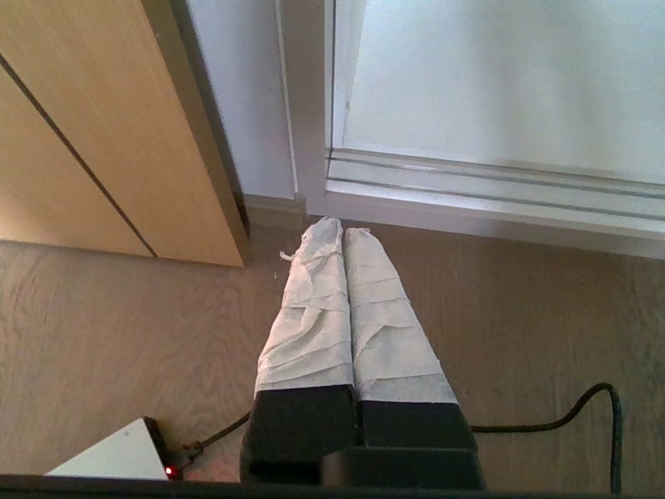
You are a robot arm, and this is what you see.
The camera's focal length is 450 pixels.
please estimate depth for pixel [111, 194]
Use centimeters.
Depth: 55.6 centimeters.
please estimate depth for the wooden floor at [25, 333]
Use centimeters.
Depth: 68.5 centimeters.
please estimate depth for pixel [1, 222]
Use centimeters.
Depth: 65.6 centimeters.
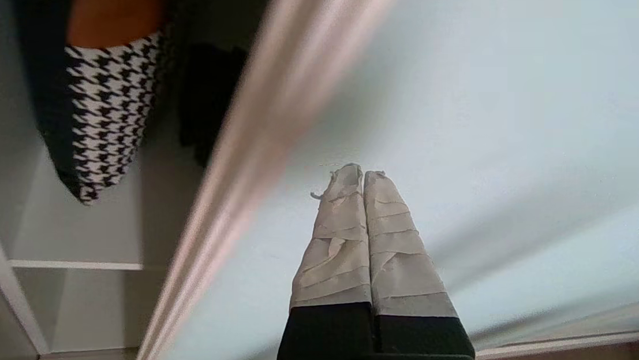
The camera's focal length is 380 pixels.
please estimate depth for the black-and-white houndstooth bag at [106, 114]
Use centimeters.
Depth: 43.2 centimeters.
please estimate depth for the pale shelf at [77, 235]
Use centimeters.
Depth: 47.7 centimeters.
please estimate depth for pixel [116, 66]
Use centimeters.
Depth: 39.7 centimeters.
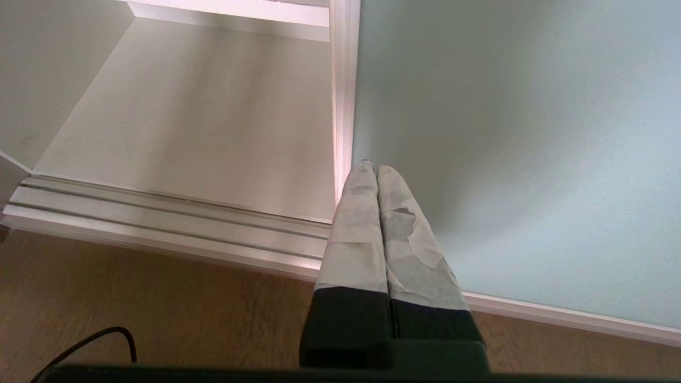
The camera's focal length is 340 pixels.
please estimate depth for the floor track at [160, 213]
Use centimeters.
Depth: 67.2 centimeters.
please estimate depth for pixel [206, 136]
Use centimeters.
Depth: 74.2 centimeters.
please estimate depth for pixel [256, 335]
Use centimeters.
Depth: 64.4 centimeters.
